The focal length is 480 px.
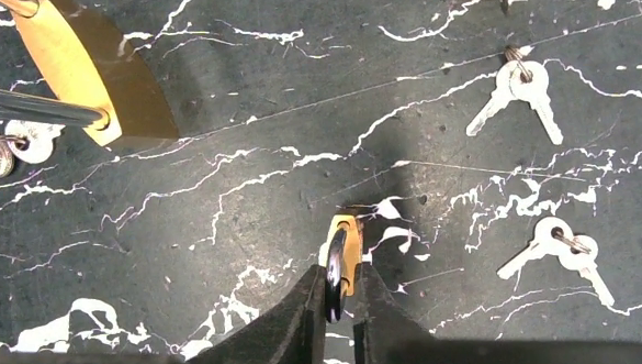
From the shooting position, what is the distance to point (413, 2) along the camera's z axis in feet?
0.62

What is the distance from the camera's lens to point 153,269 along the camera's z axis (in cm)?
20.7

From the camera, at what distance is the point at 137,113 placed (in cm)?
17.4

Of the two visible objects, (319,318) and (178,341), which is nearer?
(319,318)

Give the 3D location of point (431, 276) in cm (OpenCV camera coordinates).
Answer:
(4.6, 3.9, 19.3)

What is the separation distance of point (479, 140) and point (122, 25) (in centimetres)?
15.1

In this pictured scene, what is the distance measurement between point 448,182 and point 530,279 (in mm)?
54

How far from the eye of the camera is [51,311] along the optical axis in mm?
214

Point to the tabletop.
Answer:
(600,114)

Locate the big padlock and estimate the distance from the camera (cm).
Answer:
[97, 72], 15.9 cm

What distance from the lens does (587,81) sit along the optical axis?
18.2 centimetres

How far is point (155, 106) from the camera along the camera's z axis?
0.627 feet

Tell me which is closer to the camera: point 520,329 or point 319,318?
point 319,318

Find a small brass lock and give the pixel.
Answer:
(345, 231)

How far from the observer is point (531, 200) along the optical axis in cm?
18.7

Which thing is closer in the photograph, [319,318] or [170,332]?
[319,318]

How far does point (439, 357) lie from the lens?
33mm

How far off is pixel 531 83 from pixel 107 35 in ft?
0.53

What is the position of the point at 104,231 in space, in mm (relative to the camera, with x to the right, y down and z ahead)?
(-91, 21, 209)

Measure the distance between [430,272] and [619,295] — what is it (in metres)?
0.08
